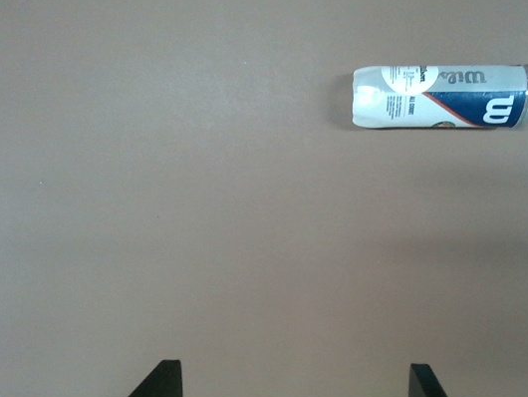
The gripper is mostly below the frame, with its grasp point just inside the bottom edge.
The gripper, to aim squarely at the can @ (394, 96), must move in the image up.
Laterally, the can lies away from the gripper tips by 0.10m right.
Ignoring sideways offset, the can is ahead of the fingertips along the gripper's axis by 0.33m.
